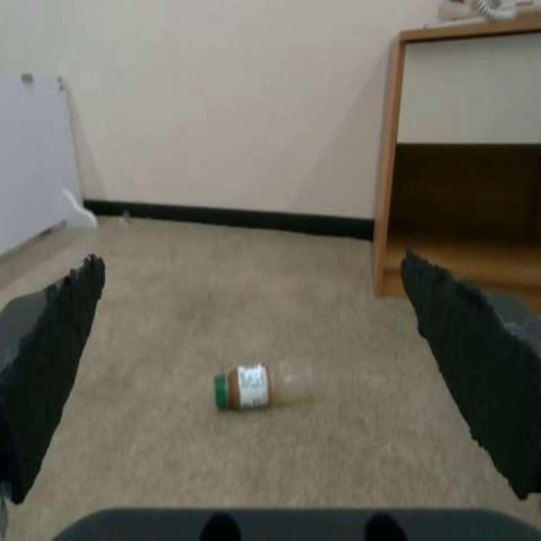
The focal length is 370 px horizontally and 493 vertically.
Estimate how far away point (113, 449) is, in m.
0.563
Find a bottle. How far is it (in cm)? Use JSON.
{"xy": [258, 385], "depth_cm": 58.8}
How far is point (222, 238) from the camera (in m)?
1.212
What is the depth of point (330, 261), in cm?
103.3
